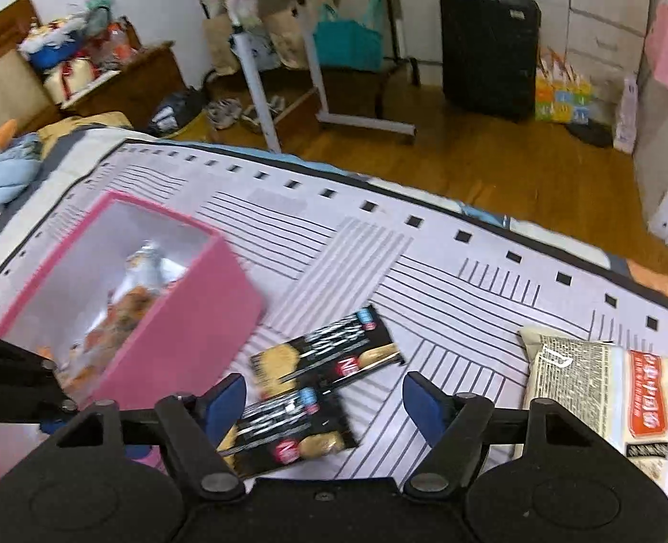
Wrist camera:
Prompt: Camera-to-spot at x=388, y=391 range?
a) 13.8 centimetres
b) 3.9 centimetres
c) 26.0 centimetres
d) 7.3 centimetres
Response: c) 26.0 centimetres

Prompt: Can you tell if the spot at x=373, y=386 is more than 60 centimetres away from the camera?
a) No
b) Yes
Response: a) No

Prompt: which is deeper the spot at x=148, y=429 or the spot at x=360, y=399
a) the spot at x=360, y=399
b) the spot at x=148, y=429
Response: a) the spot at x=360, y=399

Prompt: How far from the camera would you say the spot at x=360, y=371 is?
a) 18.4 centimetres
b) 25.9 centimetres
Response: b) 25.9 centimetres

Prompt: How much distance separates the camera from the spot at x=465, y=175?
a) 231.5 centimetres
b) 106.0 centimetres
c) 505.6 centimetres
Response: b) 106.0 centimetres

